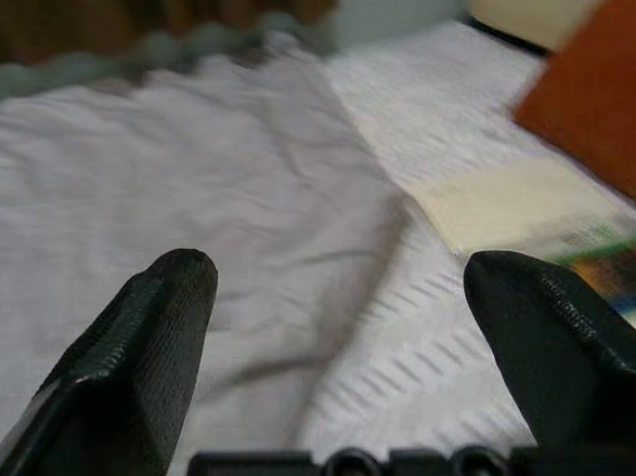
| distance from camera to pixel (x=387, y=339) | 41.8 cm. |
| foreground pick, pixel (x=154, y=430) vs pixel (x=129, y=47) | Pixel (x=154, y=430). |
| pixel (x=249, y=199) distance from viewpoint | 60.4 cm. |
